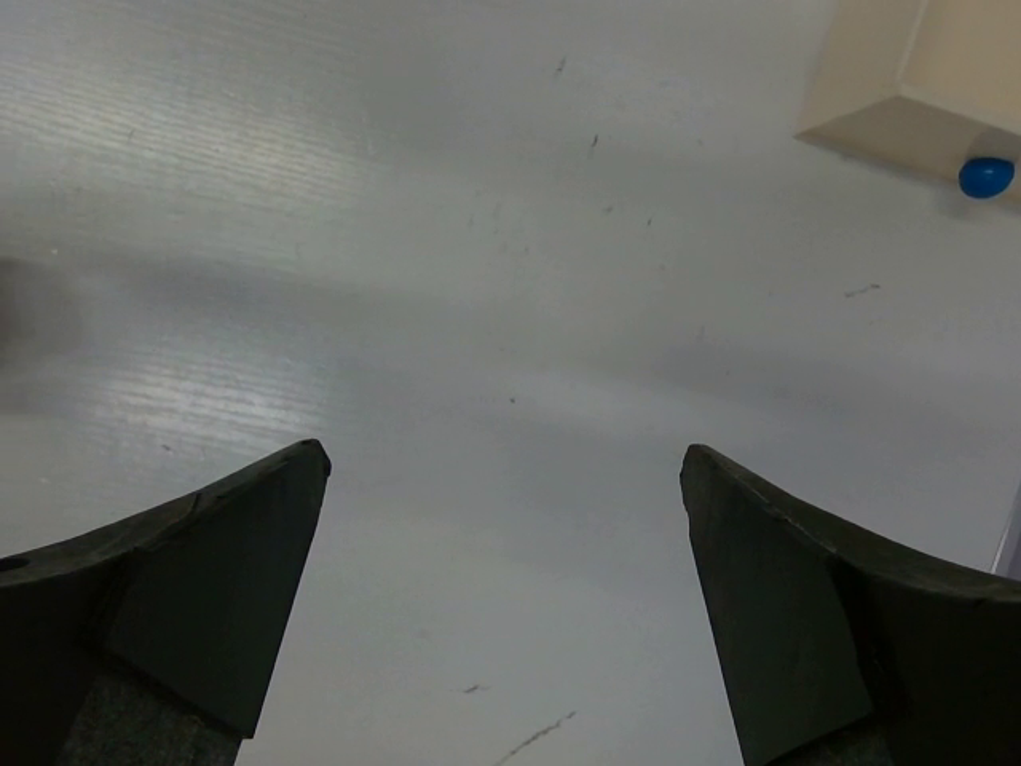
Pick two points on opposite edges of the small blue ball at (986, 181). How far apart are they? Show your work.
True size: about 1.7 cm
Endpoints: (986, 157), (986, 198)
Size in pixels = 198 - 157 = 41 px
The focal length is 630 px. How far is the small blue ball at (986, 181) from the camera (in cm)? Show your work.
Distance from the camera = focal length * true size / size in pixels = 630 * 1.7 / 41 = 26.1 cm
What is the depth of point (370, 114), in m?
0.273
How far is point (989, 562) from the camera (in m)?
0.343
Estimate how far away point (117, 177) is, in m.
0.269
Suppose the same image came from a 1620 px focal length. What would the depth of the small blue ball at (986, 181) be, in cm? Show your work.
Distance from the camera = focal length * true size / size in pixels = 1620 * 1.7 / 41 = 67.2 cm
